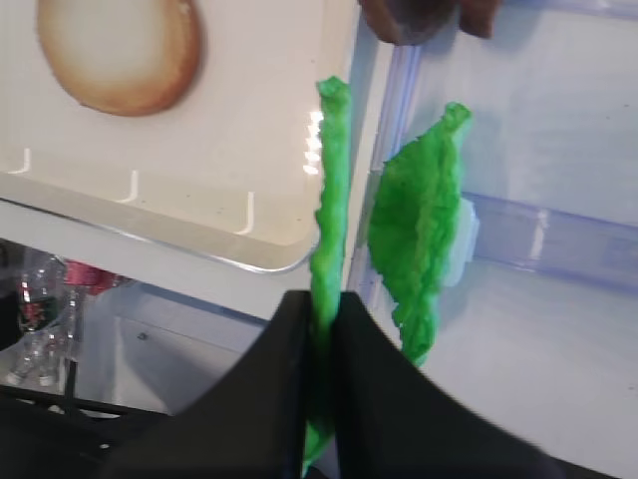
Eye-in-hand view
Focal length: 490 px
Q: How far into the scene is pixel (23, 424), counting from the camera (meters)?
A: 0.456 m.
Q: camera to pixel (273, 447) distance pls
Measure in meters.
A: 0.057 m.
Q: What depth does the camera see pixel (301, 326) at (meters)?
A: 0.099 m.
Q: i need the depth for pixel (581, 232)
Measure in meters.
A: 0.242 m.
